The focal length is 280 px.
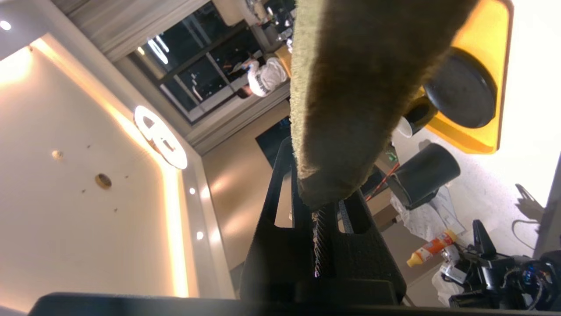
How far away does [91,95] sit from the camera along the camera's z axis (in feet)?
12.231

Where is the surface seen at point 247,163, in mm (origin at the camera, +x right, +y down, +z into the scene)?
(-558, 80, 4591)

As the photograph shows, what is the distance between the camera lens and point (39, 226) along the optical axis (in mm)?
2108

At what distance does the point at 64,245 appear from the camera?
2.182 metres

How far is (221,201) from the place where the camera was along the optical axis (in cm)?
432.0

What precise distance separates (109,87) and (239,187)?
236.2 cm

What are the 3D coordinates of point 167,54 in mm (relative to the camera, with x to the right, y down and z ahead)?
(-1828, -1653, 4486)

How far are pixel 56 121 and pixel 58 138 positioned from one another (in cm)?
24.6

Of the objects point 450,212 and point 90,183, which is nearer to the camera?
point 450,212

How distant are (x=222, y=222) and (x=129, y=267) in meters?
1.590

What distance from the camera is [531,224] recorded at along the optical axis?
0.687 meters

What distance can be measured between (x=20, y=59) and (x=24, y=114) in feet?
2.752

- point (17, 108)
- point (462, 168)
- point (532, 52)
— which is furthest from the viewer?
point (17, 108)

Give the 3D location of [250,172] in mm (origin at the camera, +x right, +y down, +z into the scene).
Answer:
(-499, 215, 4438)

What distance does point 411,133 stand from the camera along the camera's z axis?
0.762 m

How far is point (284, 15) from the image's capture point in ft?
9.674

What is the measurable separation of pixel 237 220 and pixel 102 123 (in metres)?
2.155

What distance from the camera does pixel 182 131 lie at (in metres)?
5.095

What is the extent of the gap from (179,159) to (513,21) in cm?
285.9

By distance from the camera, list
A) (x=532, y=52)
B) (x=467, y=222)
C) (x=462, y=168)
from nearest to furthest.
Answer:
1. (x=532, y=52)
2. (x=462, y=168)
3. (x=467, y=222)

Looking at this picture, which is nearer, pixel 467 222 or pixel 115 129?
pixel 467 222

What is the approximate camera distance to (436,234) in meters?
1.275

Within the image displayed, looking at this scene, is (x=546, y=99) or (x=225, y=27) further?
(x=225, y=27)
